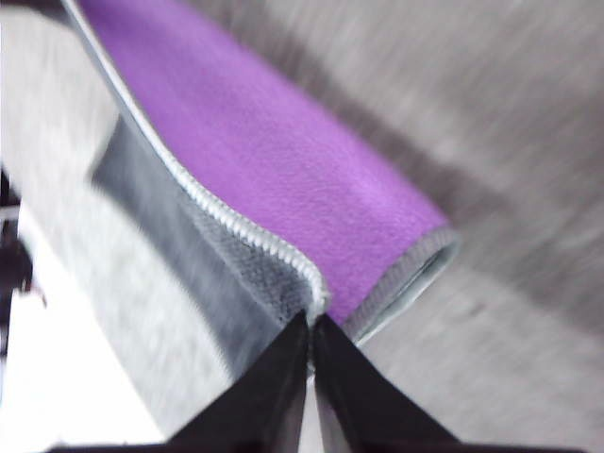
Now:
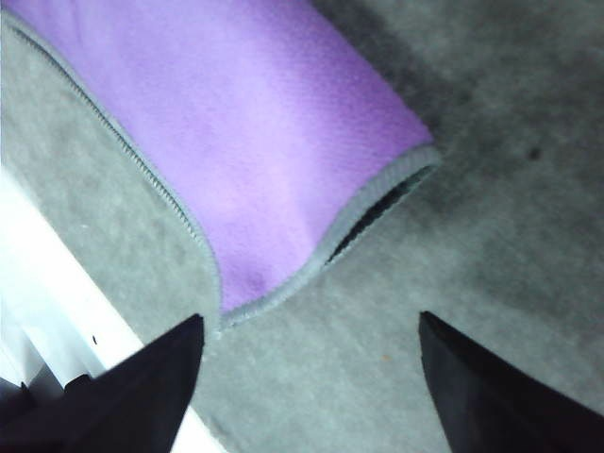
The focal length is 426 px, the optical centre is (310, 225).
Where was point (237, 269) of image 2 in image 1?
hidden
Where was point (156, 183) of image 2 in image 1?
[192, 306]
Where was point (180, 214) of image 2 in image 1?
[209, 334]
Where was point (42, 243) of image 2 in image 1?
[92, 346]
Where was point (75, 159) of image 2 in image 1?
[130, 278]
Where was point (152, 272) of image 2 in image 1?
[182, 381]
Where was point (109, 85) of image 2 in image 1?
[163, 228]
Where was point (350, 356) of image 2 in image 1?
out of view
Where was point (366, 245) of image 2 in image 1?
hidden
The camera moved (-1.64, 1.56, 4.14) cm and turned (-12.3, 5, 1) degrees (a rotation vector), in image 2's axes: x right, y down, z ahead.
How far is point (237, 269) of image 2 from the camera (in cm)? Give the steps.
Same point in image 1: hidden, so can't triangulate
Depth ~ 17.9 cm
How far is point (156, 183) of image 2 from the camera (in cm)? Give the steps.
Same point in image 1: (192, 306)
Lens distortion: small
Corrected for the turn = (192, 306) rotated by (12.3, -5, -1) degrees = (154, 217)
Shift in y = 217 - 183 = 34 px
Pixels from centre = 217 - 225 = -8 px
Depth = (focal length * move down - pixels from centre * move ahead) / shift = (426 * 1.56 - (-8) * 4.14) / 34 = (664.56 - (-33.12)) / 34 = 697.68 / 34 = 20.5 cm
